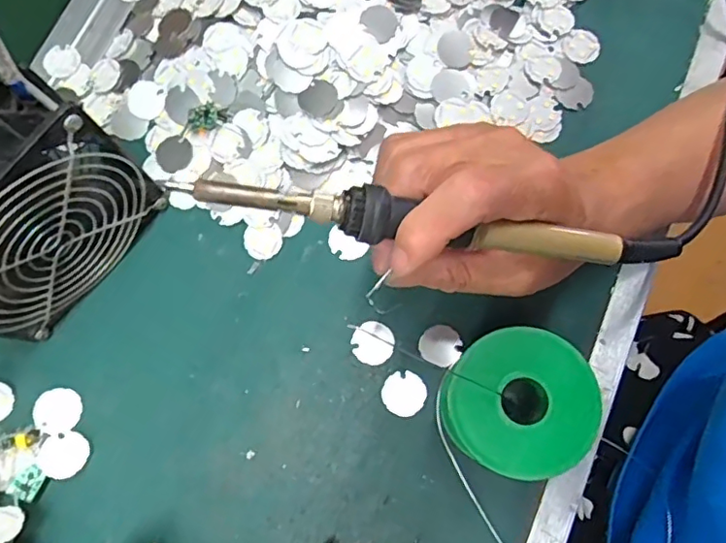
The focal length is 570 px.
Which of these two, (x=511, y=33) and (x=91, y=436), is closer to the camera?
(x=91, y=436)

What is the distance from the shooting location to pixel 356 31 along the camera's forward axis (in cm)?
35.9

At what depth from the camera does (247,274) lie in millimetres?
356

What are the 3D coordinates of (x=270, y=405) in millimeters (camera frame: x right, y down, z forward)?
(-55, 79, 336)

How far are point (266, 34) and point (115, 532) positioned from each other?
31.3 centimetres

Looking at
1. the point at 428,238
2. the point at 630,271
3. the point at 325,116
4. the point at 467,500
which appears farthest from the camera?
the point at 630,271

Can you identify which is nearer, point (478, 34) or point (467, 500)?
point (467, 500)

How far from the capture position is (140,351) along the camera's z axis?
0.346 meters

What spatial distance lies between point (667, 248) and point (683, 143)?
0.321 ft

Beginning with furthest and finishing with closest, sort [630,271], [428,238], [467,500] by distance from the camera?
1. [630,271]
2. [467,500]
3. [428,238]

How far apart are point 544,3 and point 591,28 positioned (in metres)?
0.037

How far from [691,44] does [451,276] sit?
0.287 m

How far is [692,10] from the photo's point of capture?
1.308ft

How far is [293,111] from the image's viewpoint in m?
0.356

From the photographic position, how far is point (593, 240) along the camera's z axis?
0.770 ft

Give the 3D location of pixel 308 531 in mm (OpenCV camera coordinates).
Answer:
(-31, 147, 321)

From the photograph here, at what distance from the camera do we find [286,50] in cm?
35.3

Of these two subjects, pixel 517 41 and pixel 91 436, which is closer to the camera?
pixel 91 436

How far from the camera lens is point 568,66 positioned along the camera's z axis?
382 millimetres

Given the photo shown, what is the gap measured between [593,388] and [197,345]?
22.3 cm

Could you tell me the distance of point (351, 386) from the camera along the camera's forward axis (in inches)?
13.23

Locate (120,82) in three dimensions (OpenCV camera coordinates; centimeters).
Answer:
(-16.0, -12.5, 37.6)

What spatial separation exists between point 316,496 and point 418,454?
2.48 inches
